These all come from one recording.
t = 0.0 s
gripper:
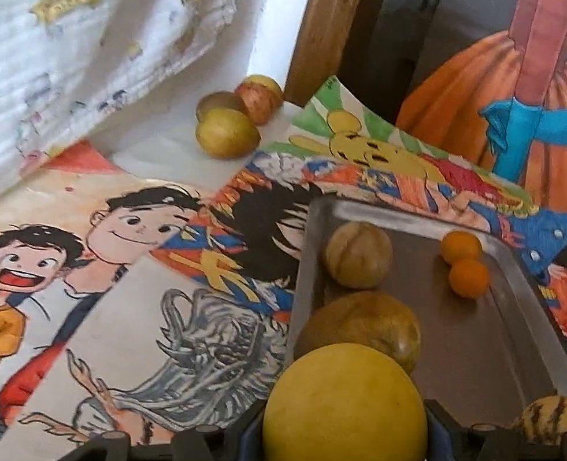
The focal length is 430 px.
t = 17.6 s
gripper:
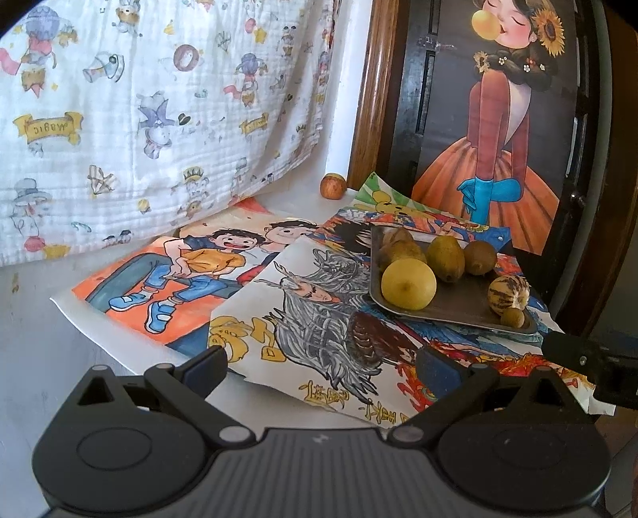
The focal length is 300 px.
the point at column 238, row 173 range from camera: 418 millimetres
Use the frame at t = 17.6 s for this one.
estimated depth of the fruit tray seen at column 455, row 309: 316 millimetres
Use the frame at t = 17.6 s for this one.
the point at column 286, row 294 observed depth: 284 millimetres
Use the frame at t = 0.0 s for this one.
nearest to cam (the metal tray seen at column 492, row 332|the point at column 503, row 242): The metal tray seen at column 492, row 332
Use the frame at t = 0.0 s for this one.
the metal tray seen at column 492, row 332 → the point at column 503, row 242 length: 135 millimetres
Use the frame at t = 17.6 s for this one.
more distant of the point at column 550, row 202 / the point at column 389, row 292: The point at column 550, row 202
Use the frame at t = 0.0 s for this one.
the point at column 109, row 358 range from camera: 193 millimetres
